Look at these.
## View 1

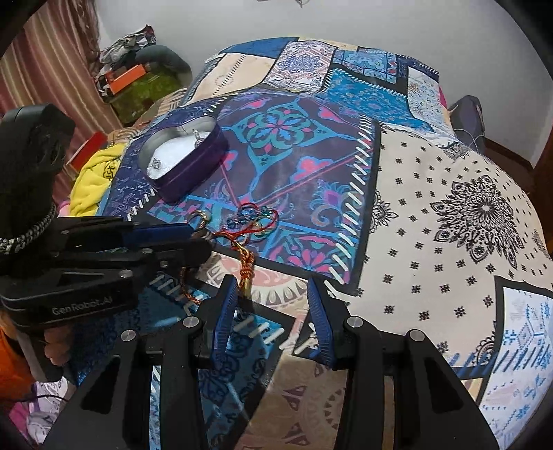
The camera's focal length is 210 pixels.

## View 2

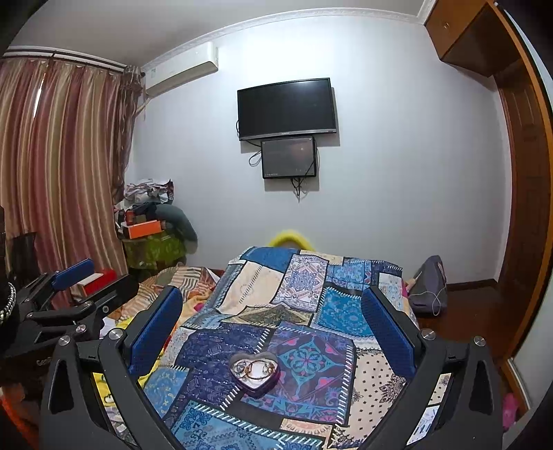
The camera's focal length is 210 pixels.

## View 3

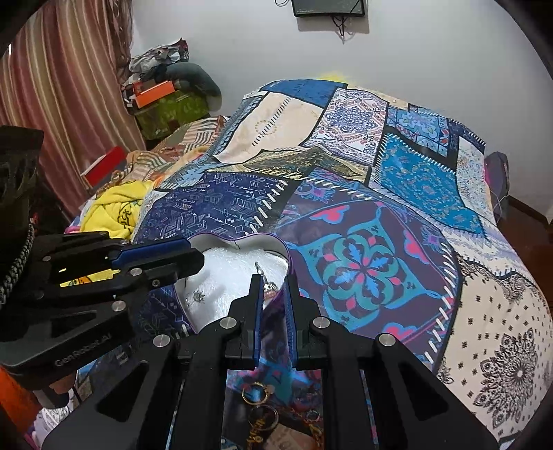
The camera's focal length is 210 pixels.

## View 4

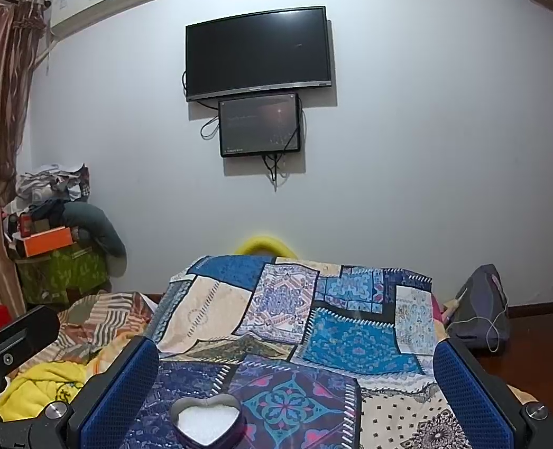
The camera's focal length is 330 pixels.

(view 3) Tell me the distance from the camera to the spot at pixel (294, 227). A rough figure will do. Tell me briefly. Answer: Approximately 20 cm.
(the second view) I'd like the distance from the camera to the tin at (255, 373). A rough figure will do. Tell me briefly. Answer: 34 cm or so.
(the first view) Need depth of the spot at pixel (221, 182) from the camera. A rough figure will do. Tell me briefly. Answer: About 20 cm.
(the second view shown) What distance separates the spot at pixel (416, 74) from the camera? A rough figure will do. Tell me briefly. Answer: The spot at pixel (416, 74) sits about 105 cm away.
